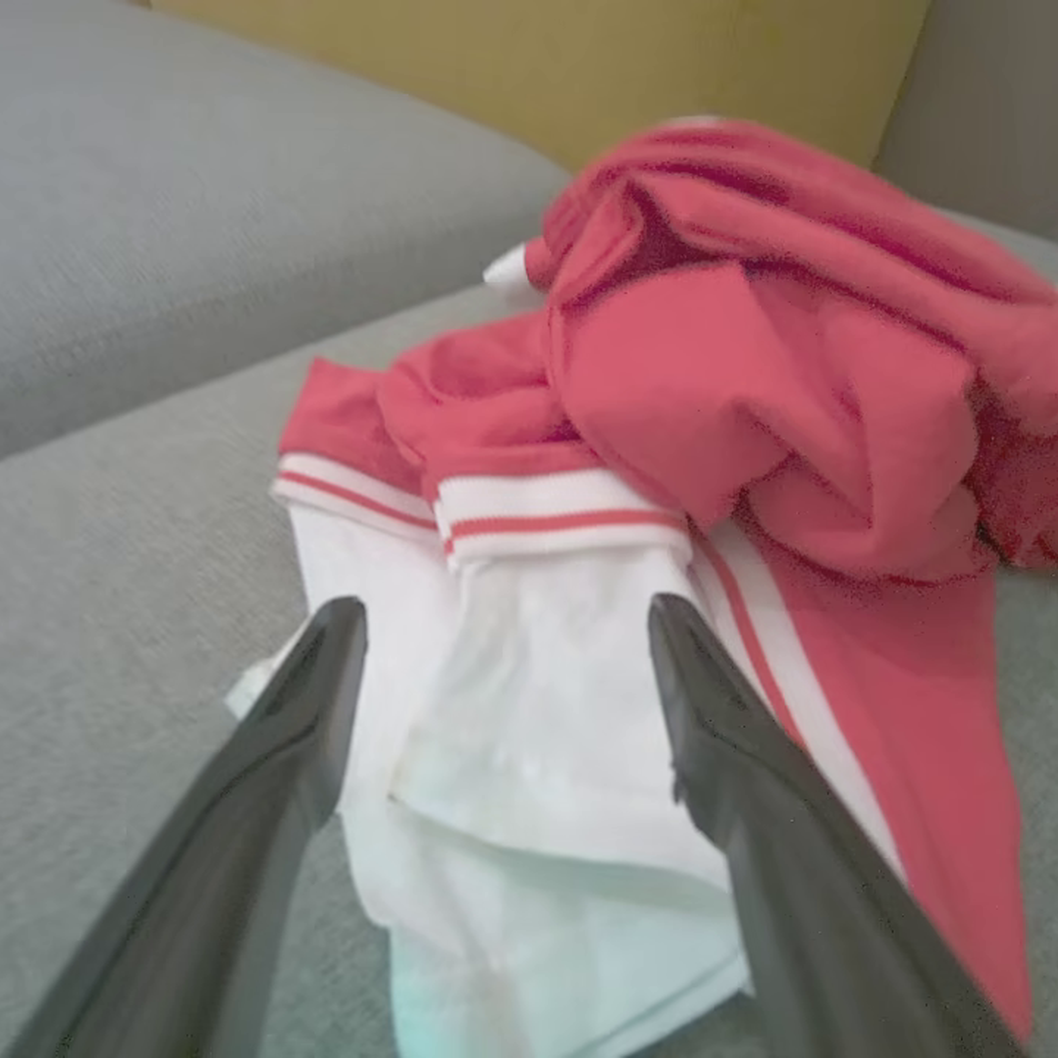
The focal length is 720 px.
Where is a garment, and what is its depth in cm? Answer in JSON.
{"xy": [782, 382], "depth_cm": 13.5}
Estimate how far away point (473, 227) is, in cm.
51.0
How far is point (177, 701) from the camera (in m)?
0.165
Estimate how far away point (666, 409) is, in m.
0.142
